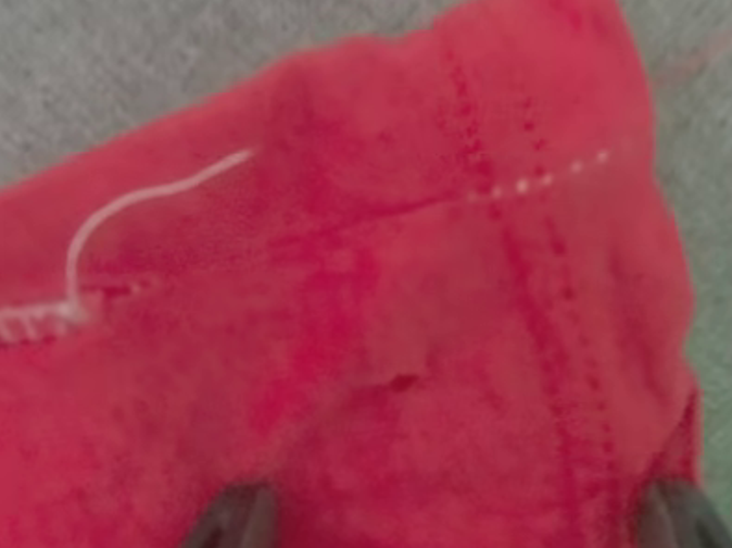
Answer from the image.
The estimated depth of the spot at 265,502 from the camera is 0.101 meters.
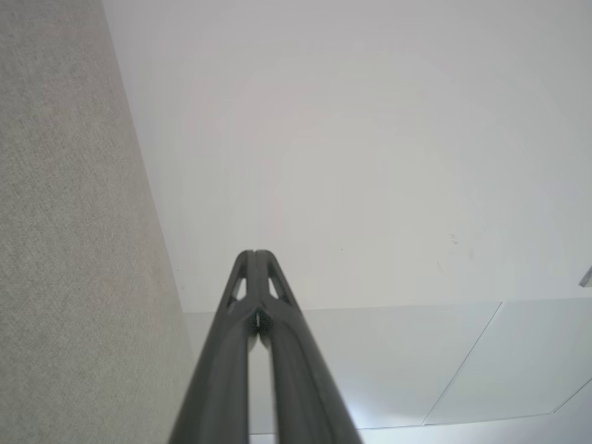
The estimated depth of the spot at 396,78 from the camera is 0.394 meters.
